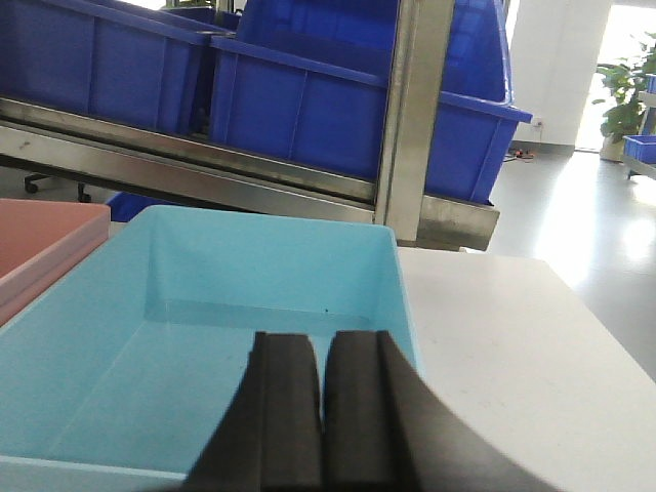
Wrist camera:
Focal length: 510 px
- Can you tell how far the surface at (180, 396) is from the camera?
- About 387 mm
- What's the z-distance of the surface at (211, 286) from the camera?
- About 515 mm
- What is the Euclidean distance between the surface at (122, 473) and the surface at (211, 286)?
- About 307 mm
